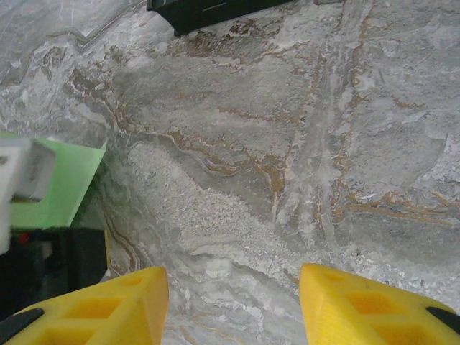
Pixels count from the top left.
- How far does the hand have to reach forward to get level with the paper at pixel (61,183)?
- 20.1 cm.
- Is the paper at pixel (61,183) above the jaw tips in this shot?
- Yes.
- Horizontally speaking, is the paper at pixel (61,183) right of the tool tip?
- No.
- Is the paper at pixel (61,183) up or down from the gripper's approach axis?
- Down.
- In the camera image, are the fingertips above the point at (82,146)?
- No.
